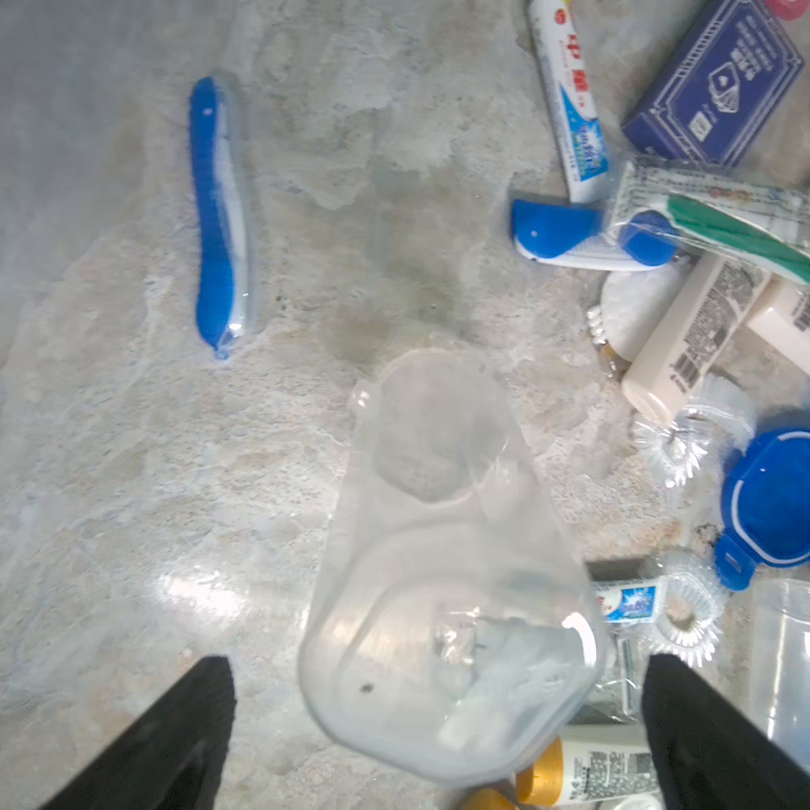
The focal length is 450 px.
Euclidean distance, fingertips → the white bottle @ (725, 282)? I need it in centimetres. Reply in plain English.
Right now, the white bottle @ (725, 282) is 24.9 cm from the gripper tips.
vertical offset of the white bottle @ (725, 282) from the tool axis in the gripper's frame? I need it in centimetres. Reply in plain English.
The up/down move of the end effector in its own frame that lines it up with the white bottle @ (725, 282) is 3.6 cm up.
